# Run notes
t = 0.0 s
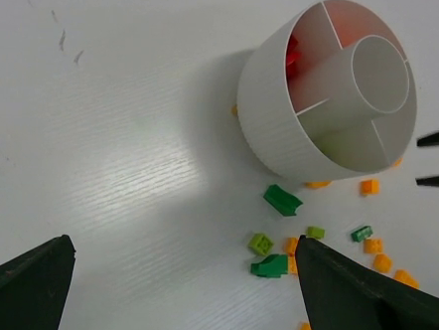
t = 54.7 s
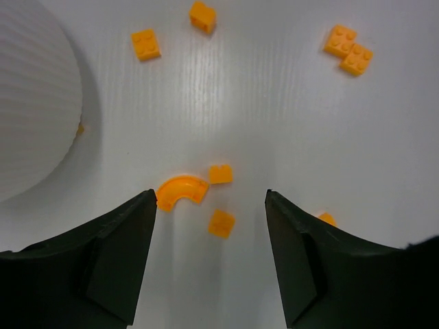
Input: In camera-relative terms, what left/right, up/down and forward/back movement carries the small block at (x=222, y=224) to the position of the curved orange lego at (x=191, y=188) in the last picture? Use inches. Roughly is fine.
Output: left 1, up 1, back 0
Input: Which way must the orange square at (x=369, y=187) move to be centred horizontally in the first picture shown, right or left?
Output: left
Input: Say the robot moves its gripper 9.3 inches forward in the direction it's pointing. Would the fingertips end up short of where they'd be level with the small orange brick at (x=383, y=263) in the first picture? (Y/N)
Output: N
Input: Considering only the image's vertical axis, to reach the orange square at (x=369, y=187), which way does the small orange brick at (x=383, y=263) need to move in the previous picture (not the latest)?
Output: up
